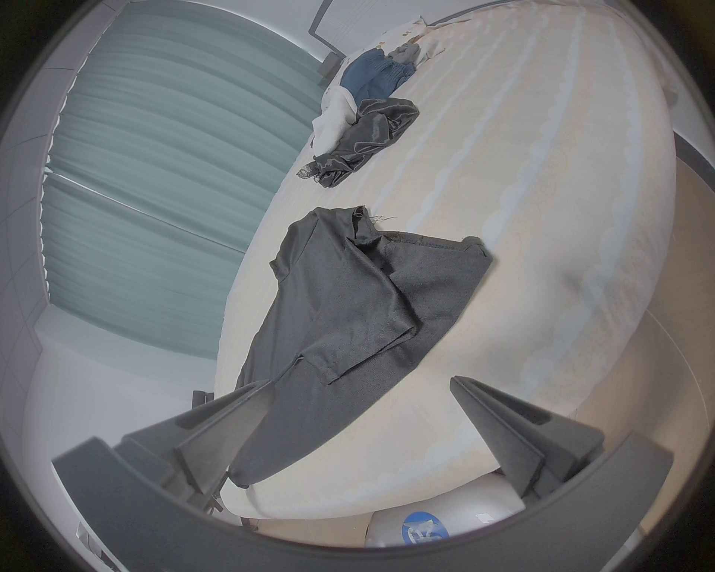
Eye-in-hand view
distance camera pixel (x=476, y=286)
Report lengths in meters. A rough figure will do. about 0.11 m
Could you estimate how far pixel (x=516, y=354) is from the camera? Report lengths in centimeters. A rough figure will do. about 9 cm
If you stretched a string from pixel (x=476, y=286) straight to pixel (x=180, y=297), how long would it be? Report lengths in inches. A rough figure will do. about 93 in
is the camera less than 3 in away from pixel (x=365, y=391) no
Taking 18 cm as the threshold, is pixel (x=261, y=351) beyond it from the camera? yes
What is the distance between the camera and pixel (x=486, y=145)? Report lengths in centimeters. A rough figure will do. about 14 cm
